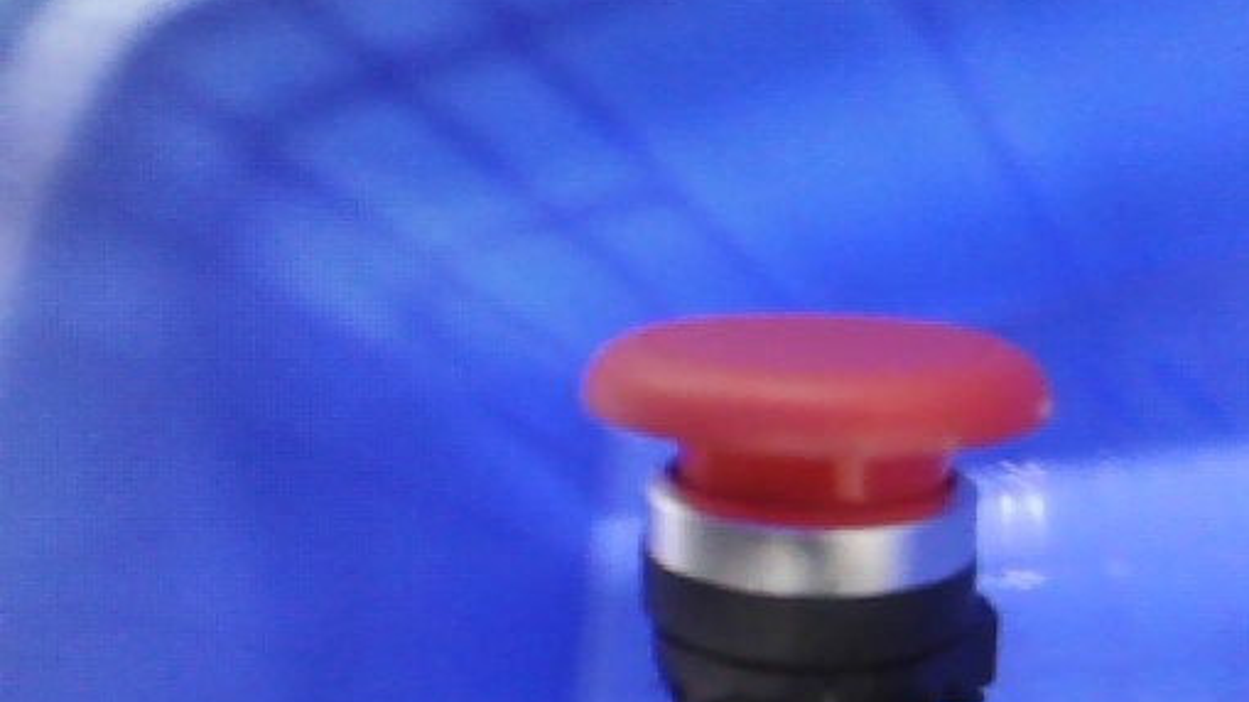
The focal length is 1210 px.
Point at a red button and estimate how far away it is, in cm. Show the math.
Position in the image: (803, 418)
Edges: (607, 420), (1041, 420)
Size in the image = 1041 - 607 = 434 px
Physical size ≈ 3.3 cm
Depth = focal length * physical size / size in the image = 1210 * 3.3 / 434 = 9.2 cm
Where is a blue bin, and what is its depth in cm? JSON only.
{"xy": [334, 209], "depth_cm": 24.7}
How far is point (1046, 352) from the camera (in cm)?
27.7
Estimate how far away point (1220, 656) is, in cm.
24.2
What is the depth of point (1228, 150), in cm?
22.8
